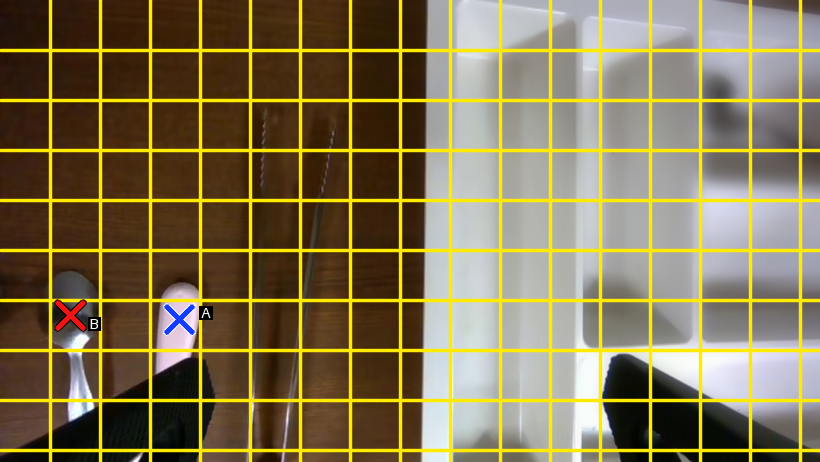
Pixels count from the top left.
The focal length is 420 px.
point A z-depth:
240 mm.
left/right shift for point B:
Left: 189 mm.
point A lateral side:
Left.
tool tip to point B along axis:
115 mm.
